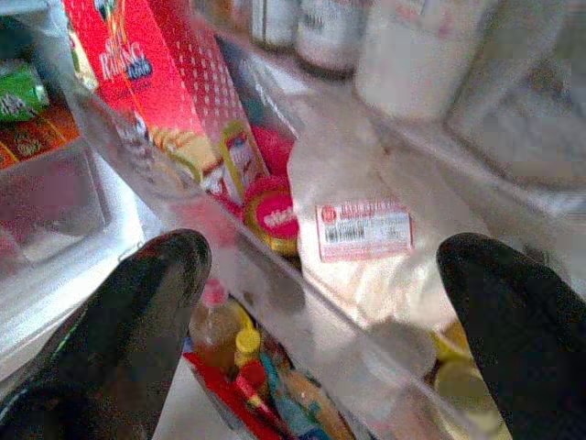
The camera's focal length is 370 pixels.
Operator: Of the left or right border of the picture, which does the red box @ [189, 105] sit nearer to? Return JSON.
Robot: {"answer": "left"}
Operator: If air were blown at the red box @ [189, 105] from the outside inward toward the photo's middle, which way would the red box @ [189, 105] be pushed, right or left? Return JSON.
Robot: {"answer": "right"}
